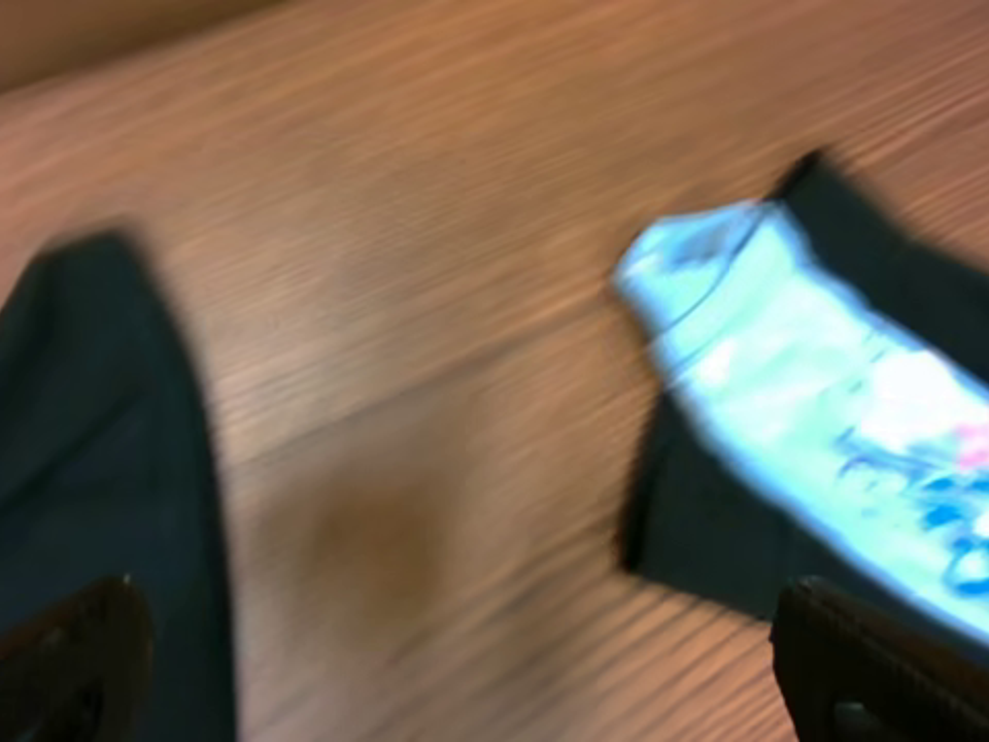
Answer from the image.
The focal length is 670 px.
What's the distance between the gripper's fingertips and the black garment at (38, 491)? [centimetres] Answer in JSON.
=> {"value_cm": 21.5}
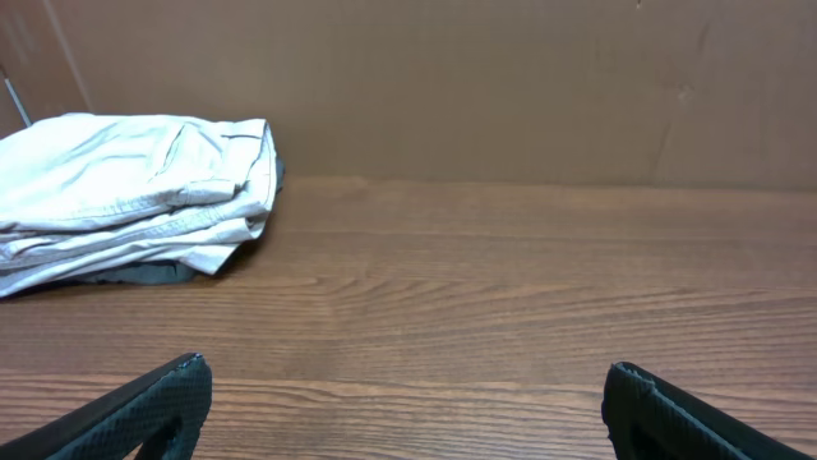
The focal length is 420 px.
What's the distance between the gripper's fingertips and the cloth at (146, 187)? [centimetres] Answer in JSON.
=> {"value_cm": 38.8}
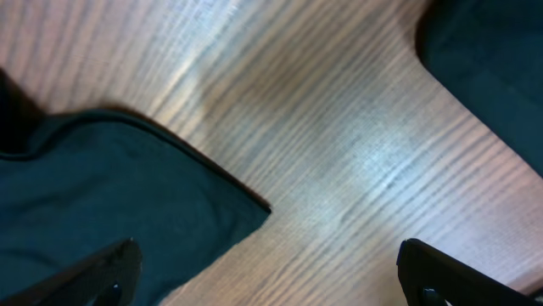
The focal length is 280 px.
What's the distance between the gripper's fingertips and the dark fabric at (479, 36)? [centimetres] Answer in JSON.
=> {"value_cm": 17.2}
